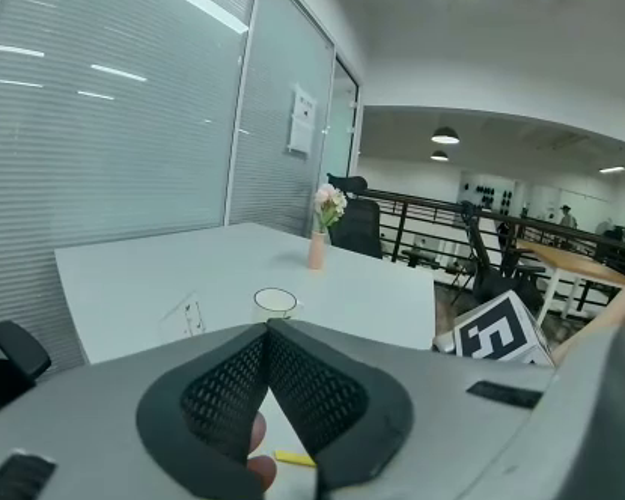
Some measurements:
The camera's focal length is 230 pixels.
Input: What is the Euclidean distance between pixel (267, 35) and pixel (235, 112), in m?
Output: ~0.59 metres.
Input: What is the Euclidean distance between pixel (353, 213) and pixel (464, 79), in m?
Output: ~2.29 metres.
Input: What is the Euclidean distance between pixel (140, 289) and pixel (332, 2), in m?
Output: ~2.68 metres.
